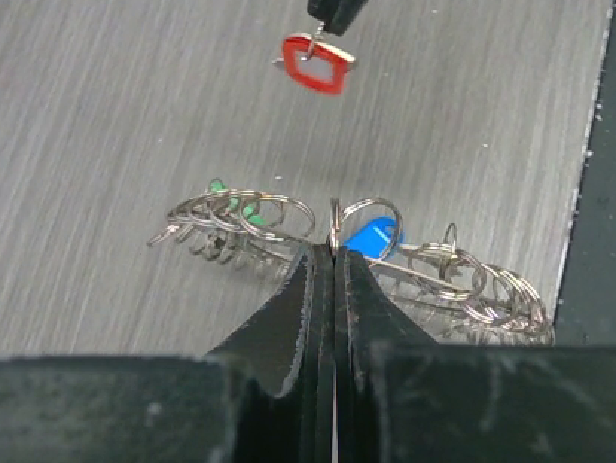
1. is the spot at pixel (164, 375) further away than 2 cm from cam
Yes.
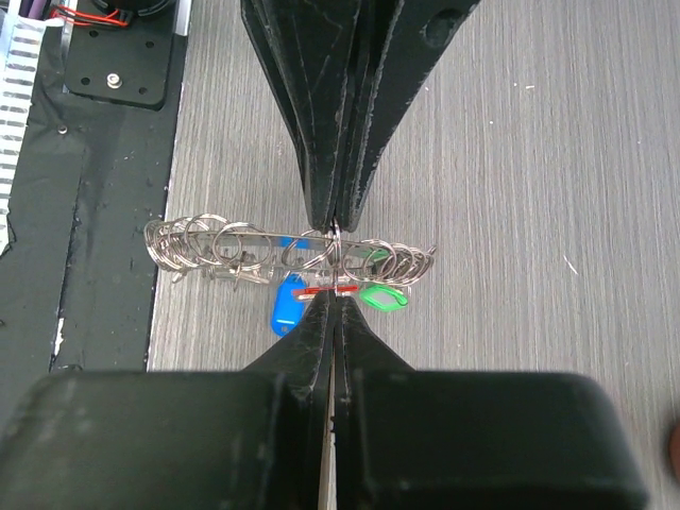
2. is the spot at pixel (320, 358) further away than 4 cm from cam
Yes.
